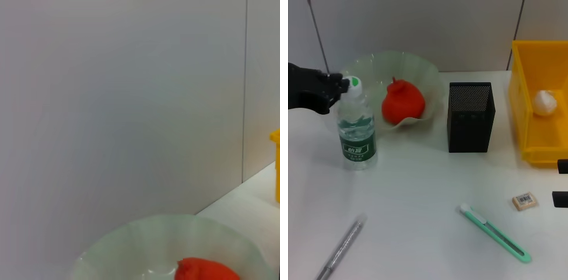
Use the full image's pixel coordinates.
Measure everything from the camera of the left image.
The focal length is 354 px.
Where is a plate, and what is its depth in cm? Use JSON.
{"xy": [168, 239], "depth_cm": 43.6}
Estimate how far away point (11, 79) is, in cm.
29.3
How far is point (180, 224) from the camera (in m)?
0.44
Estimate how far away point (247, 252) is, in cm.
40.0
